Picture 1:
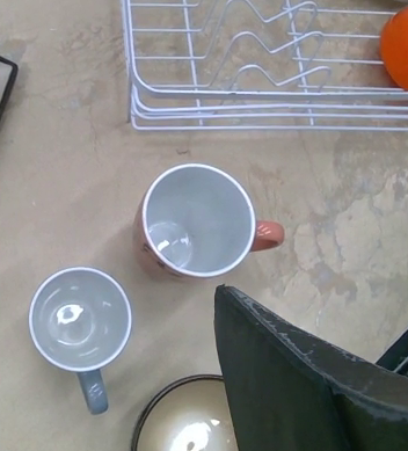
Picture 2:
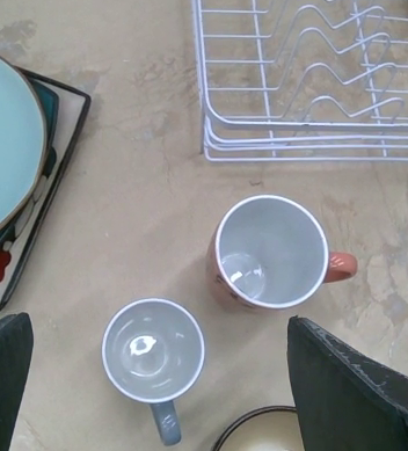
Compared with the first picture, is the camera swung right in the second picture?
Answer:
no
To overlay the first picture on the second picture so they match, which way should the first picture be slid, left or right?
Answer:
right
